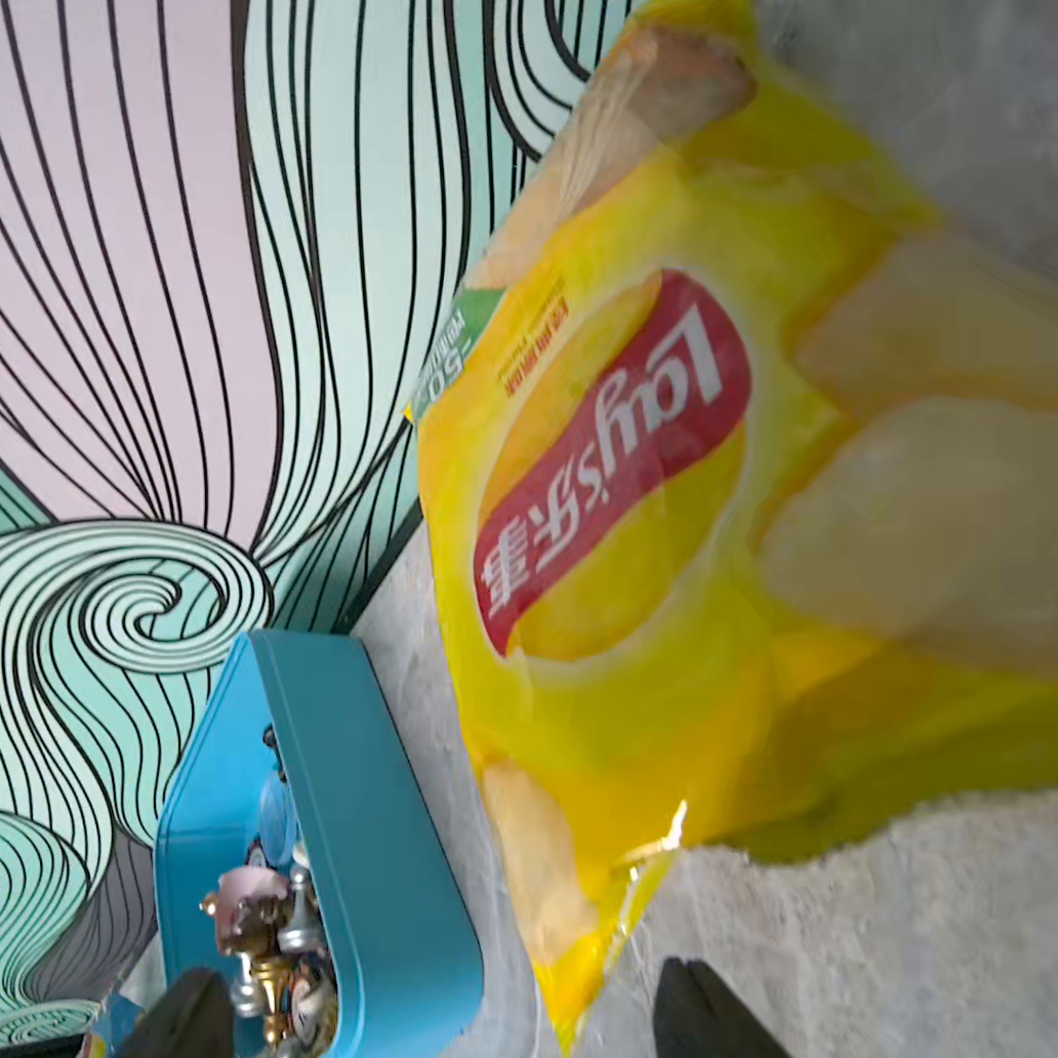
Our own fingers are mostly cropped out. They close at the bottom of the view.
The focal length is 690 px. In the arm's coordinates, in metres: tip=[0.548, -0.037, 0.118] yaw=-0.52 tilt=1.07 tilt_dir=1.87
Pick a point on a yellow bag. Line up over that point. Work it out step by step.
Yellow bag: pixel (872, 540)
Spot straight below the gripper: (826, 897)
Gap right in the image ≈ 0.041 m
Gap up in the image ≈ 0.061 m
Image right, in the arm's axes = (cos(yaw), sin(yaw)) = (cos(-0.52), sin(-0.52)) = (0.868, -0.497)
Image up, in the arm's axes = (-sin(yaw), cos(yaw)) = (0.497, 0.868)
Move = gap right × image right + gap up × image up = 0.041 × (0.868, -0.497) + 0.061 × (0.497, 0.868) = (0.066, 0.033) m
Target = tip + move = (0.548, -0.037) + (0.066, 0.033) = (0.614, -0.004) m
Length of the move = √(0.066² + 0.033²) = 0.074 m
Lined up already (within 0.02 m)? 0.074 ≥ 0.02, so no
